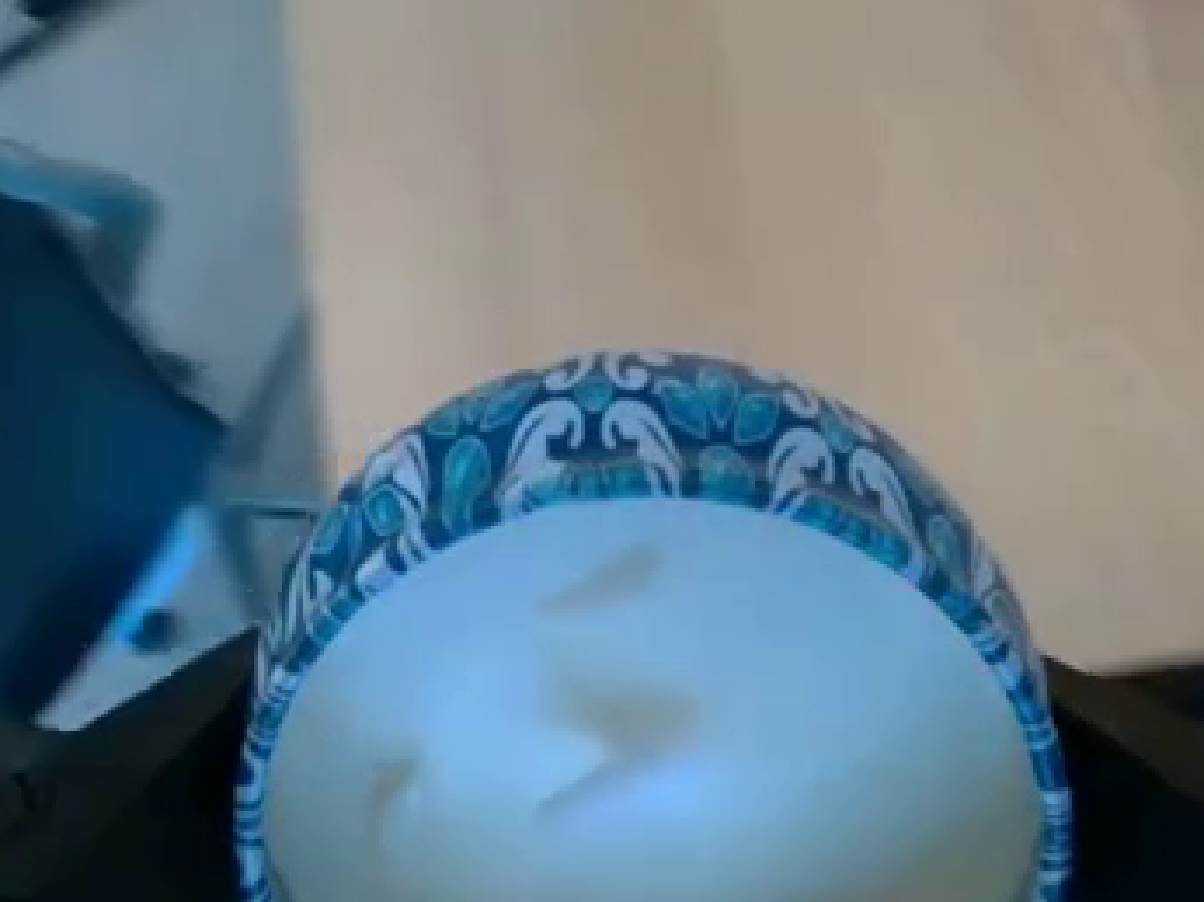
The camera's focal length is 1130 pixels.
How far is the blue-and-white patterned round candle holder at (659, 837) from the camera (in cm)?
7.9
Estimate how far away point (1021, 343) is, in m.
0.20
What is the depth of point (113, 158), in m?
1.88
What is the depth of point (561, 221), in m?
0.26
